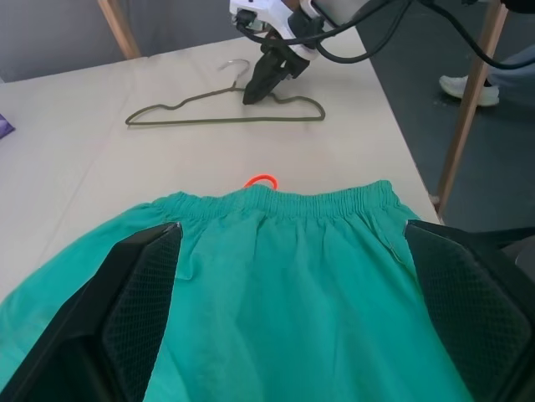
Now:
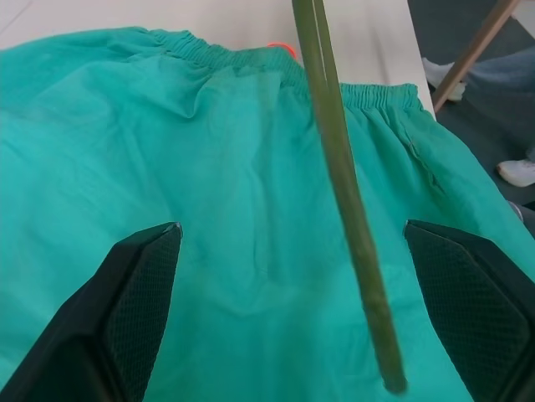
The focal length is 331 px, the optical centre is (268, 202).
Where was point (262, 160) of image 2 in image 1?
[253, 306]
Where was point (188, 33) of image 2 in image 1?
[182, 193]
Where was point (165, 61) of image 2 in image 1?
hidden
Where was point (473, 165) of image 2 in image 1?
hidden
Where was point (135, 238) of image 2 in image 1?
on the gripper
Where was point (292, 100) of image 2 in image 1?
[275, 232]
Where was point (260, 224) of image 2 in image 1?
[260, 374]
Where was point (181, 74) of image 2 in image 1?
hidden
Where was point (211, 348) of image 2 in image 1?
out of view
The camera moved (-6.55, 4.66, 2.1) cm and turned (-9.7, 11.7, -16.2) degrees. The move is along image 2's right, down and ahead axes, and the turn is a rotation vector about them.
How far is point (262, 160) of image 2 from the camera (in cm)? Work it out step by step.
In image 1: (253, 306)
Lens distortion: small
Corrected for the turn = (253, 306) rotated by (9.7, -11.7, 16.2) degrees = (165, 233)
Shift in x = 165 - 262 = -97 px
Pixels from centre = 165 - 268 = -103 px
Depth = (focal length · move right - pixels from centre · move ahead) / shift = (331 · (-6.55) - (-103) · 2.1) / (-97) = (-2168.05 - (-216.3)) / (-97) = -1951.75 / (-97) = 20.1 cm
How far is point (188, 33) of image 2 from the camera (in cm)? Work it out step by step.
In image 1: (182, 193)
Lens distortion: small
Corrected for the turn = (182, 193) rotated by (9.7, -11.7, 16.2) degrees = (117, 97)
Shift in x = 117 - 188 = -71 px
Pixels from centre = 117 - 268 = -151 px
Depth = (focal length · move right - pixels from centre · move ahead) / shift = (331 · (-6.55) - (-151) · 2.1) / (-71) = (-2168.05 - (-317.1)) / (-71) = -1850.95 / (-71) = 26.1 cm
